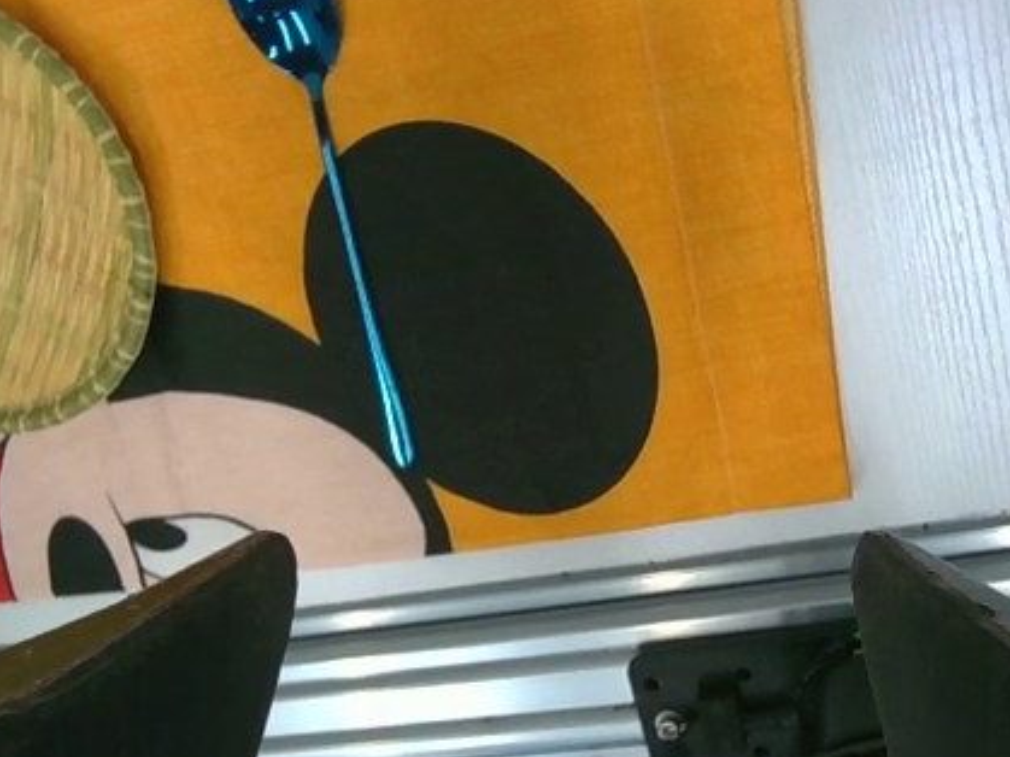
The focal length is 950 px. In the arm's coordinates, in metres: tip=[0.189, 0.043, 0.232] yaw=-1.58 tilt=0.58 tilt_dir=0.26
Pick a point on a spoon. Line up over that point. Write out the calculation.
Spoon: pixel (283, 1)
Spot straight below the gripper: (678, 290)
Offset right in the image ≈ -0.138 m
Offset up in the image ≈ 0.100 m
Image right, in the arm's axes = (cos(yaw), sin(yaw)) = (cos(-1.58), sin(-1.58)) = (-0.009, -1.000)
Image up, in the arm's axes = (-sin(yaw), cos(yaw)) = (1.000, -0.009)
Move = offset right × image right + offset up × image up = -0.138 × (-0.009, -1.000) + 0.100 × (1.000, -0.009) = (0.101, 0.137) m
Target = tip + move = (0.189, 0.043) + (0.101, 0.137) = (0.290, 0.180) m
Distance to move = √(0.101² + 0.137²) = 0.170 m
Lined up already (within 0.02 m)? 0.170 ≥ 0.02, so no
